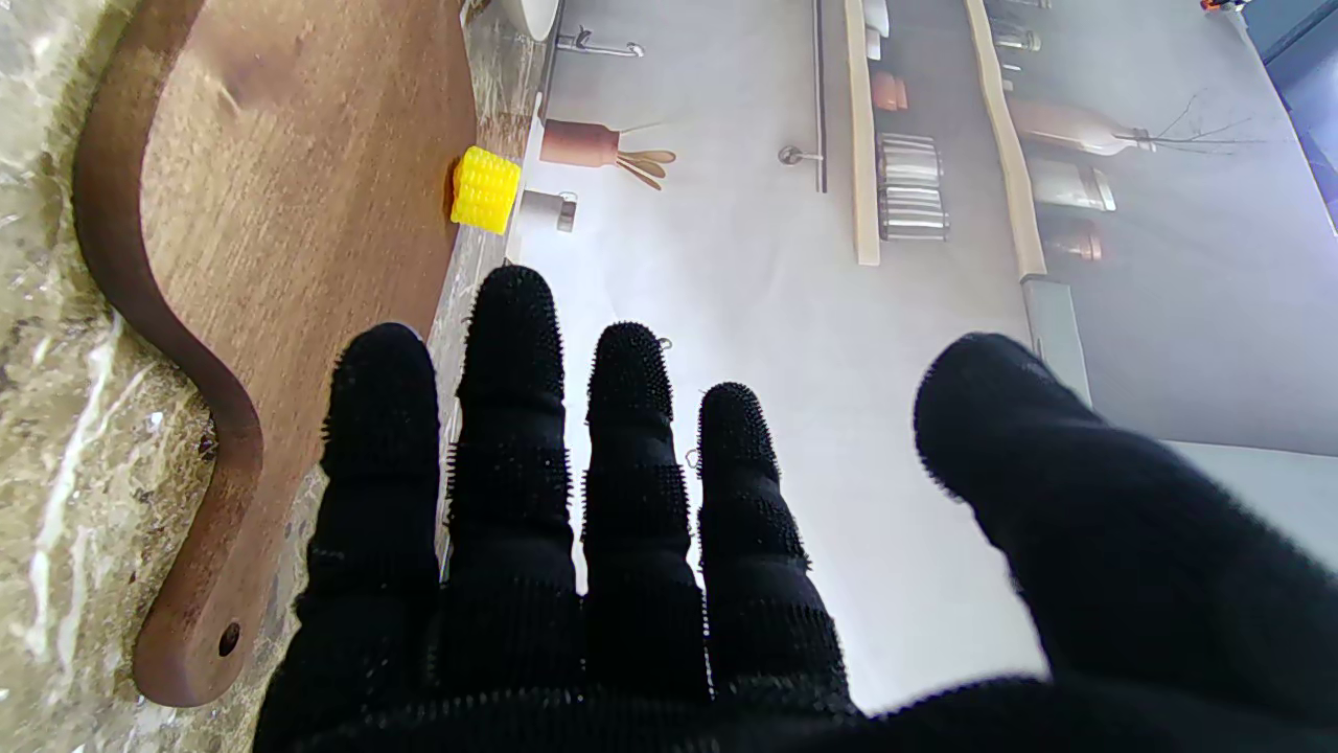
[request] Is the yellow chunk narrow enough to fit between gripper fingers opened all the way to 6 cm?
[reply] Yep
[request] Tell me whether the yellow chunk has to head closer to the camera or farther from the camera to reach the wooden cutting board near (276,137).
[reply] closer
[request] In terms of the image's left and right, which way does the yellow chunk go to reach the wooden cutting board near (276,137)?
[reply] left
